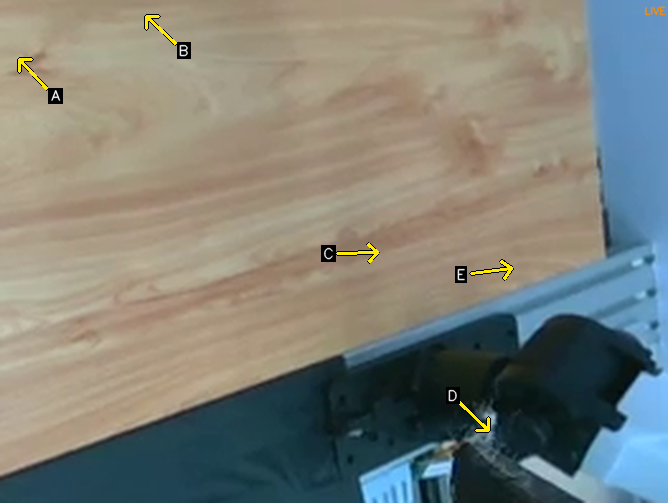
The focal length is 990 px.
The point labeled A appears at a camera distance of 19.4 in.
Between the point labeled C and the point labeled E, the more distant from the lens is the point labeled E.
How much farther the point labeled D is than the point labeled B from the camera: 3.7 in.
